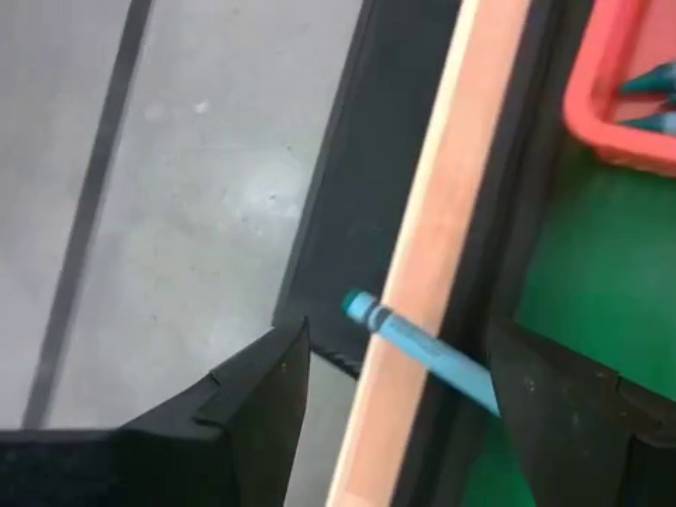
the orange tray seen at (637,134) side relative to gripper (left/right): right
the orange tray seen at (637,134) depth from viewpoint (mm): 89
